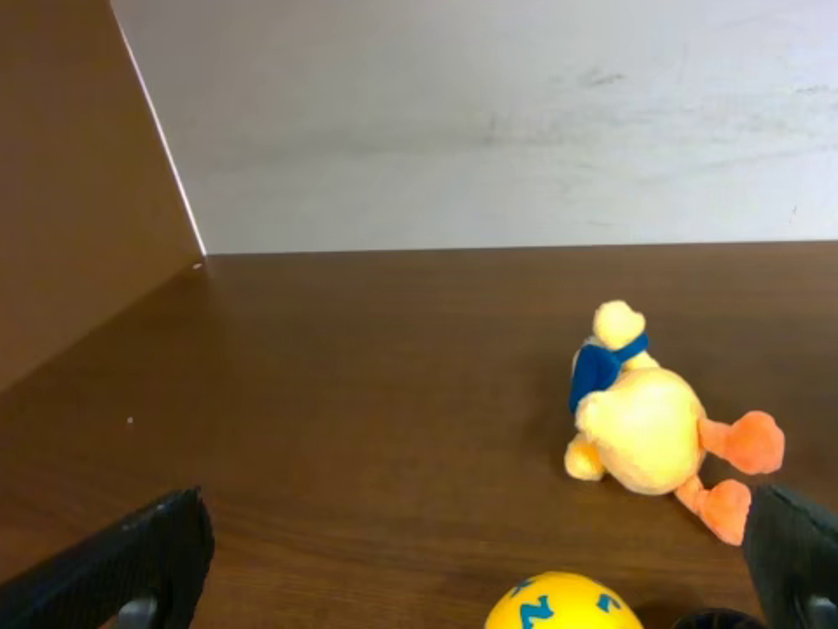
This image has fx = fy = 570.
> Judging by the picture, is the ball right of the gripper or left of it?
right
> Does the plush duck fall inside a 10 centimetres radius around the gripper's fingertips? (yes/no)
no
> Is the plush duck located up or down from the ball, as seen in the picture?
up
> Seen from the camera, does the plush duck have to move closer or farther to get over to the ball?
closer
